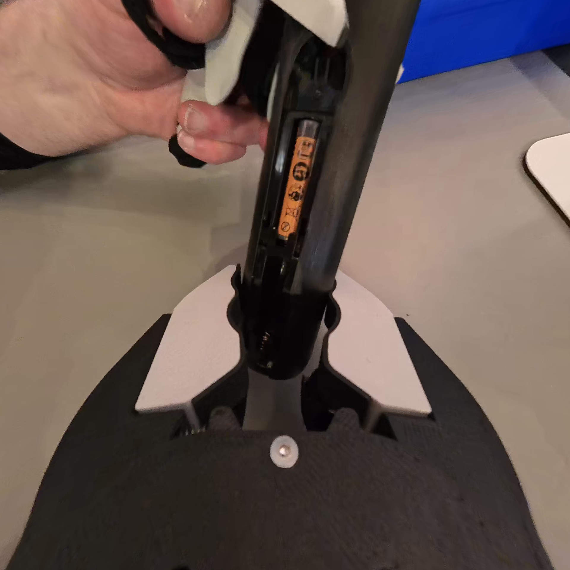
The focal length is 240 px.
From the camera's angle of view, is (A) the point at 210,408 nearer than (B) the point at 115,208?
Yes

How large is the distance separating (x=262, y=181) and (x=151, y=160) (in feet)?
0.67

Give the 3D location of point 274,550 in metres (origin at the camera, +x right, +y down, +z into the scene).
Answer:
(-0.002, 0.042, 0.038)

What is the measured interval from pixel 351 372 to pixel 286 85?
91 mm

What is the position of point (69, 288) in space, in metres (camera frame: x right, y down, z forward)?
(-0.171, 0.003, 0.189)

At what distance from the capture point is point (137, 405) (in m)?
0.06

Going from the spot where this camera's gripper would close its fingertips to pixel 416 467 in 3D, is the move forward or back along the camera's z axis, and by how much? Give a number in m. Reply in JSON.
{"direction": "back", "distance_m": 0.096}

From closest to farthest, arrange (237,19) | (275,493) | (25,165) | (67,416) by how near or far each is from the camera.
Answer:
1. (275,493)
2. (237,19)
3. (67,416)
4. (25,165)

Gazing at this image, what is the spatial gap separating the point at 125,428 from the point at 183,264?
15.0 centimetres

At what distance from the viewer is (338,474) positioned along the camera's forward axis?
4.6cm

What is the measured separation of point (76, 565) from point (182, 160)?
19.7 centimetres

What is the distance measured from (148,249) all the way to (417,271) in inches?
8.40

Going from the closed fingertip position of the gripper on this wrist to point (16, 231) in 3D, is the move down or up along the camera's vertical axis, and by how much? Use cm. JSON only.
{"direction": "up", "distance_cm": 3.9}

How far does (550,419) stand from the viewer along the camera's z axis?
0.458ft

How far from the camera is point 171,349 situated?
7.6cm

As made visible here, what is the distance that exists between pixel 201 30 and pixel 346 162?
0.234ft

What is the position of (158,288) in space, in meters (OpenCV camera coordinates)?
(-0.097, 0.002, 0.185)

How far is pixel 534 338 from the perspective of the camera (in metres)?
0.16

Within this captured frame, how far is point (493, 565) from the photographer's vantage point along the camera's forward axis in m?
0.04

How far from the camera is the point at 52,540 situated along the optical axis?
0.04m

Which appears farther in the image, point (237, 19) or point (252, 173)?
point (252, 173)

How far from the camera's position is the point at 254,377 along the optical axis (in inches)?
6.22

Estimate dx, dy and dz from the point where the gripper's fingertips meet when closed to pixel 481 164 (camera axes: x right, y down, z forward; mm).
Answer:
(171, -96, 64)

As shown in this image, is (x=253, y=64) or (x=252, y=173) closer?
(x=253, y=64)

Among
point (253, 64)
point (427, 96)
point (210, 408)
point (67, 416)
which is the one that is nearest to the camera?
point (210, 408)

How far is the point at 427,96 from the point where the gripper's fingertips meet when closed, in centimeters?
25.3

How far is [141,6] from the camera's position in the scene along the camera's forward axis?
0.289 feet
